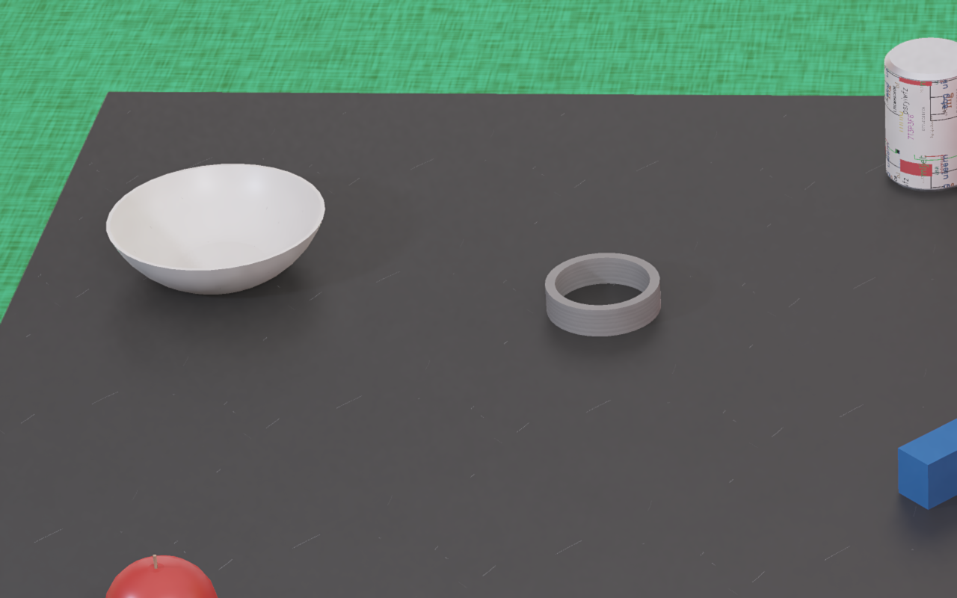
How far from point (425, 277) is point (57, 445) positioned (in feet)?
1.185

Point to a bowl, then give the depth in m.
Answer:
[216, 226], 3.317 m

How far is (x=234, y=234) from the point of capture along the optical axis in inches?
130.43

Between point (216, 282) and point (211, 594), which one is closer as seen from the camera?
point (211, 594)

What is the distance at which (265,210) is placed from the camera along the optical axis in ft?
10.872

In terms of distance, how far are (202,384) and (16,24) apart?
8.312 feet

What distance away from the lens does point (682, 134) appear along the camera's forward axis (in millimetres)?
3427

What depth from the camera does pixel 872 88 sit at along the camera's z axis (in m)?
5.239

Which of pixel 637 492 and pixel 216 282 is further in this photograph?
pixel 216 282

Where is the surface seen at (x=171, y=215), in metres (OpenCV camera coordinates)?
(-0.255, -0.069, 3.312)

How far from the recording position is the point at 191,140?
11.407 feet

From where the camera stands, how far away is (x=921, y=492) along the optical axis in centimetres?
289.7

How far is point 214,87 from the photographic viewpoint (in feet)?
17.600

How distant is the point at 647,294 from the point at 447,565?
0.369m

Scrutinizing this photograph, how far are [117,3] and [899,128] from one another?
2489 millimetres

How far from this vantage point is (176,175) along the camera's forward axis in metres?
3.318

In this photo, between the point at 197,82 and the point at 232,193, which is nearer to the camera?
the point at 232,193

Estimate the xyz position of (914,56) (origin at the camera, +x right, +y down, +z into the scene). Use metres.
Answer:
(0.360, -0.200, 3.285)
